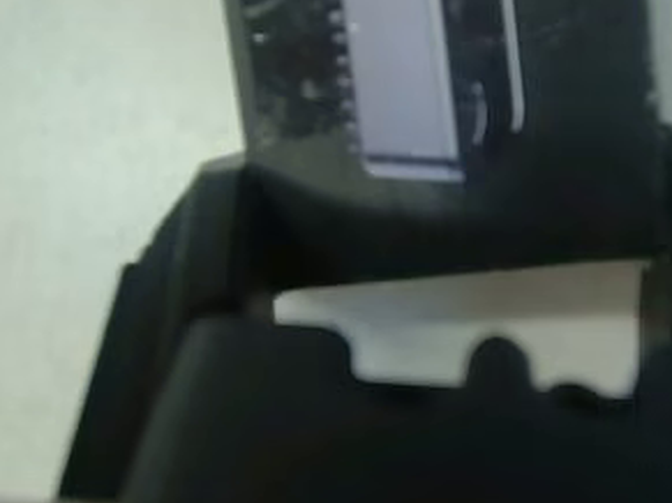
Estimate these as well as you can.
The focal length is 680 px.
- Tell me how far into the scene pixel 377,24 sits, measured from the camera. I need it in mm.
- 90mm
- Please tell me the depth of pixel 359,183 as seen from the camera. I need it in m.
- 0.093m
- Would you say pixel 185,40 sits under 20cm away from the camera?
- yes
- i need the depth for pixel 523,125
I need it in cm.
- 8.6cm
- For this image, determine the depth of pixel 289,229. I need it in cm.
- 9.6cm
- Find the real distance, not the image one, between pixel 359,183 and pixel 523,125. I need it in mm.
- 23mm
